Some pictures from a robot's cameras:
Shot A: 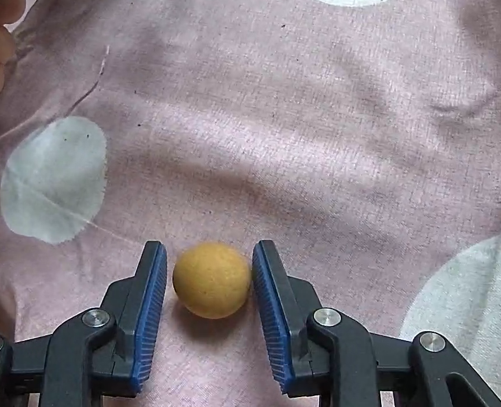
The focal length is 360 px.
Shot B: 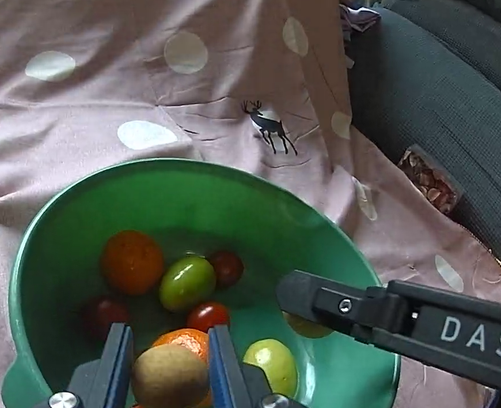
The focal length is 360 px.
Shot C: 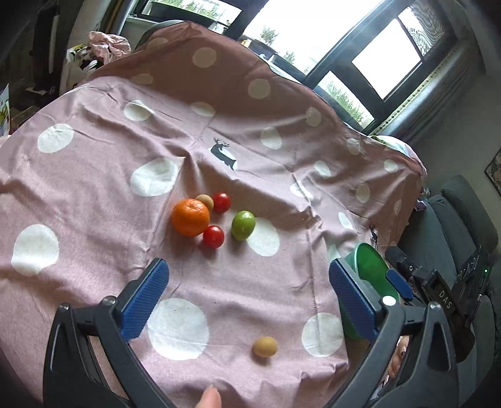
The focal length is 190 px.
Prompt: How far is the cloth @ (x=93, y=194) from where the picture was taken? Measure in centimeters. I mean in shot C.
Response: approximately 17.8 cm

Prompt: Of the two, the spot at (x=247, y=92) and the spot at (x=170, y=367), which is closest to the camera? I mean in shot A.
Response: the spot at (x=170, y=367)

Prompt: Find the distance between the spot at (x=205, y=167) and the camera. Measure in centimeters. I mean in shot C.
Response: approximately 28.3 cm

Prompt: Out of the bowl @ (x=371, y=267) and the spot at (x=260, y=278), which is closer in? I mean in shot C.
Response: the spot at (x=260, y=278)

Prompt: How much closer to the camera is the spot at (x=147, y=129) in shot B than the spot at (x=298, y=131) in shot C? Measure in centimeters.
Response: 14.8 cm

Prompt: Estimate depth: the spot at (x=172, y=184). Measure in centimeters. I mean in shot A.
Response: approximately 14.7 cm

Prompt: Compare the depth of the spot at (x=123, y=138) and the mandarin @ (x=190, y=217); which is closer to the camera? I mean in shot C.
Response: the mandarin @ (x=190, y=217)

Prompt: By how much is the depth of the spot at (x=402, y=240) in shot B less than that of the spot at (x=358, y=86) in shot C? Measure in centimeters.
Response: 53.6 cm

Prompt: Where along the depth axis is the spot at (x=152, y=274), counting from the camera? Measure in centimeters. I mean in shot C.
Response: approximately 8.7 cm

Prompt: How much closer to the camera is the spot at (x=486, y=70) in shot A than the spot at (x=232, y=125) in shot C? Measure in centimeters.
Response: 33.8 cm

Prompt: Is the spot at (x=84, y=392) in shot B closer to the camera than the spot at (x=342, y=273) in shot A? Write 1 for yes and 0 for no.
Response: 1

